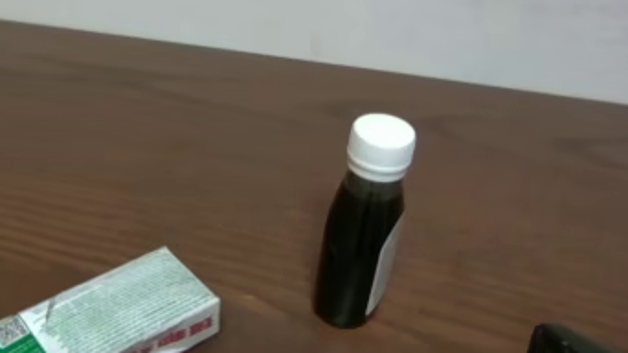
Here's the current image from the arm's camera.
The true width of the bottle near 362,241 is 0.03 meters.
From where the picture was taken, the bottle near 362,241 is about 0.29 meters away.
